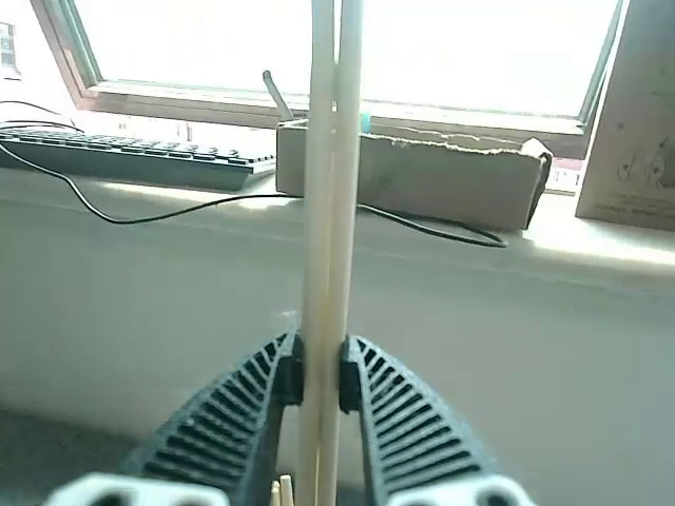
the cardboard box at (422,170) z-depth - 12.0 in
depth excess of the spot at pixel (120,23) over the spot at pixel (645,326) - 14.5 in
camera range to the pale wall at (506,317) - 14.2 in
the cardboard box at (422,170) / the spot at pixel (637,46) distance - 6.6 in
